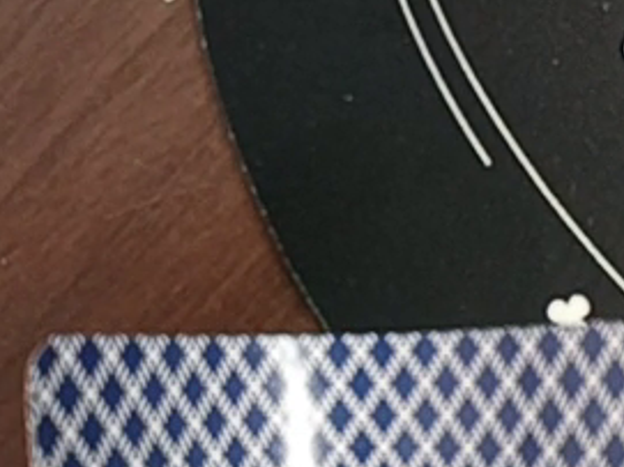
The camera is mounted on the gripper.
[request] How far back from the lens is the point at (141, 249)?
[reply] 16.7 centimeters.
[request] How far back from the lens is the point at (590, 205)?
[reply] 15.1 centimeters.
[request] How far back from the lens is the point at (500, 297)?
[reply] 14.9 centimeters.
